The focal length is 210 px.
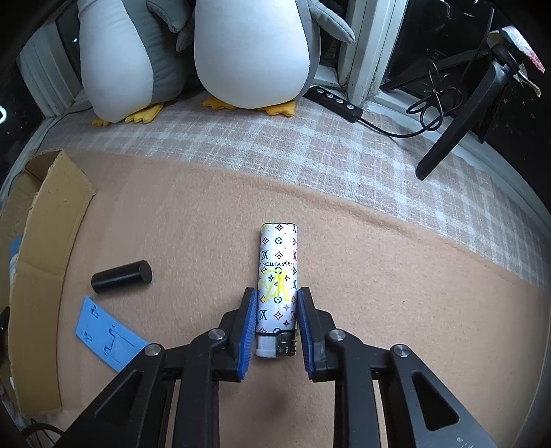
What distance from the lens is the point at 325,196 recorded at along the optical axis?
15.5 cm

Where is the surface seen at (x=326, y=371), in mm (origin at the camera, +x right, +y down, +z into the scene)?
(18, 47, 64)

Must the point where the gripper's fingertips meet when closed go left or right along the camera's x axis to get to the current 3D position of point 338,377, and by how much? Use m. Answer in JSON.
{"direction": "right", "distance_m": 0.021}

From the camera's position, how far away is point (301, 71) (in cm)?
14.7

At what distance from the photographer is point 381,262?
137 millimetres

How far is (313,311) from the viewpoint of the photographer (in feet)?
0.314

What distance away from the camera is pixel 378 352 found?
6.9 cm

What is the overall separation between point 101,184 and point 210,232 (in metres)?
0.148

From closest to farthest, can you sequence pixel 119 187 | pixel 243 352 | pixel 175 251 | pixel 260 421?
pixel 243 352 < pixel 260 421 < pixel 175 251 < pixel 119 187

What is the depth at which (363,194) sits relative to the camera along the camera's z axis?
0.518ft

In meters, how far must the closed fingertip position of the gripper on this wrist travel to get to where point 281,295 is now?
0.016

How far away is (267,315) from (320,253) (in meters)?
0.054

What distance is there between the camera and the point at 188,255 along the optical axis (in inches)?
5.38

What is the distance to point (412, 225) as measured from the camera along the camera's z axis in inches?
5.84

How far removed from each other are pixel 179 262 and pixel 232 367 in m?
0.091

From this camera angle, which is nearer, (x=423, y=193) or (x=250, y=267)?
(x=250, y=267)

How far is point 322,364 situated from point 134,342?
122mm

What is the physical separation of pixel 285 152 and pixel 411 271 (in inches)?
5.56

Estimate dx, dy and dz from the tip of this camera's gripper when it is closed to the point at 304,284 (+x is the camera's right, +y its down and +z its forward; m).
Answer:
(0.016, -0.008, 0.002)

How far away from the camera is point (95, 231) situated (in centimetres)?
14.2

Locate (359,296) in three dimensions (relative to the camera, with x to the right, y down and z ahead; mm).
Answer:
(54, 38, 128)

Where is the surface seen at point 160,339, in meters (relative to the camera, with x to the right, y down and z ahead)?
(-0.077, 0.066, 0.115)

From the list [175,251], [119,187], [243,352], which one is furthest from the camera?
[119,187]

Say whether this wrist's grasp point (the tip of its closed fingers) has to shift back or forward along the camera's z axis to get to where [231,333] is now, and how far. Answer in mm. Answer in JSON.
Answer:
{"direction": "back", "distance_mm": 49}

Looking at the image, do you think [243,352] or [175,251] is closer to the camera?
[243,352]

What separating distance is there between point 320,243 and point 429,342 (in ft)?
0.377

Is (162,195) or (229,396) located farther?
(162,195)
